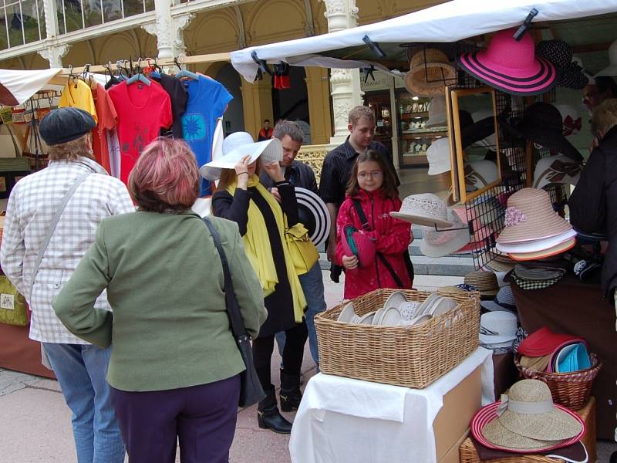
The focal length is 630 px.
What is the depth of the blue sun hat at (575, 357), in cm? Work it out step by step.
Edge pixels: (554, 364), (591, 363)
True size ≈ 17.2 cm
Apparent size = √((591 - 554)² + (364 - 363)²) = 37 px
Distance = focal length · true size / apparent size = 630 · 17.2 / 37 = 292.9 cm
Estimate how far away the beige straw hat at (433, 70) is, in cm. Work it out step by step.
Edge pixels: (404, 76), (456, 76)
True size ≈ 27.8 cm
Apparent size = 456 - 404 = 52 px
Distance = focal length · true size / apparent size = 630 · 27.8 / 52 = 336.8 cm
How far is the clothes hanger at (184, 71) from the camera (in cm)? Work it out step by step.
Edge pixels: (174, 59), (197, 78)
True size ≈ 22.2 cm
Apparent size = √((197 - 174)² + (78 - 59)²) = 30 px
Distance = focal length · true size / apparent size = 630 · 22.2 / 30 = 466.2 cm
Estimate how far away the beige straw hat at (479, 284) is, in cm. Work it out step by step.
Edge pixels: (463, 283), (498, 283)
True size ≈ 21.7 cm
Apparent size = 498 - 463 = 35 px
Distance = focal length · true size / apparent size = 630 · 21.7 / 35 = 390.6 cm
